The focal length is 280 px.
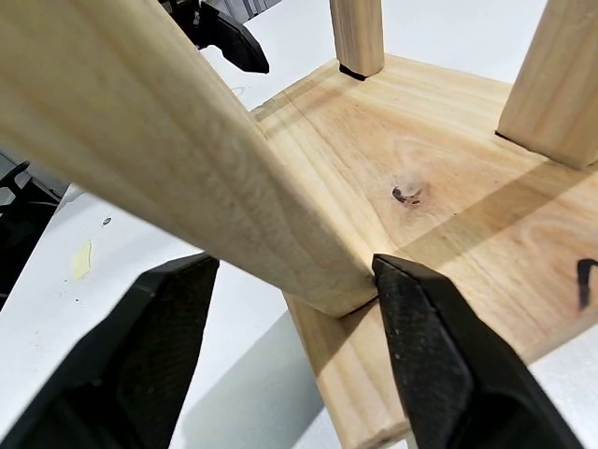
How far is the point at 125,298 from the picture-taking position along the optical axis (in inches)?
2.69

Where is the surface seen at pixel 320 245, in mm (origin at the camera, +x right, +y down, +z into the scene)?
(6, 1, 80)

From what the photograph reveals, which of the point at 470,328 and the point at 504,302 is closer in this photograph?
the point at 470,328

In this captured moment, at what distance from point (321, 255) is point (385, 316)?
0.033m

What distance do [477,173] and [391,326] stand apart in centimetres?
9.5

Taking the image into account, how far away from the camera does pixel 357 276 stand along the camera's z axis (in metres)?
0.100

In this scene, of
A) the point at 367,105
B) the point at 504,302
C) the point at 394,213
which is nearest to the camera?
the point at 504,302

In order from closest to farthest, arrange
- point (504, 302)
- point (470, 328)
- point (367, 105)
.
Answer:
1. point (470, 328)
2. point (504, 302)
3. point (367, 105)

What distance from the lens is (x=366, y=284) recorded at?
107 mm

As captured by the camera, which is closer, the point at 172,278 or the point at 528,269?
the point at 172,278

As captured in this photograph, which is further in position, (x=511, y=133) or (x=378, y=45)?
(x=378, y=45)

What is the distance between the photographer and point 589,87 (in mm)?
107

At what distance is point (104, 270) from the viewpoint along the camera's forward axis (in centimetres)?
27.1

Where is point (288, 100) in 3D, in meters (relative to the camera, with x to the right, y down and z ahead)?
(-0.009, -0.135, 0.271)

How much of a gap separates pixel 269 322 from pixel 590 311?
0.136 meters

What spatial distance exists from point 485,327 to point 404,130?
0.151 metres

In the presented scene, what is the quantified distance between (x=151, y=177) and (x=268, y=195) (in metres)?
0.023

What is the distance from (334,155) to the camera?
19.1cm

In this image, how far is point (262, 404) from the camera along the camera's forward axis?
0.139 meters

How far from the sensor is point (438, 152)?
15.5 cm

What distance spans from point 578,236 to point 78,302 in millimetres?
341

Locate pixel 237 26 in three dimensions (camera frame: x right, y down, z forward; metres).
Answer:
(-0.058, -0.207, 0.274)

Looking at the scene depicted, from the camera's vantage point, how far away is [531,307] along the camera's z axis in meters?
0.091
